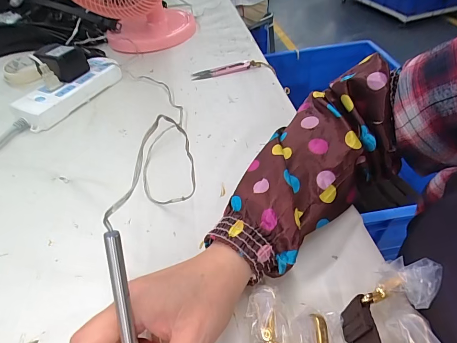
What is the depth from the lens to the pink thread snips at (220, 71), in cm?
54.1
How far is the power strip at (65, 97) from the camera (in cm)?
51.7
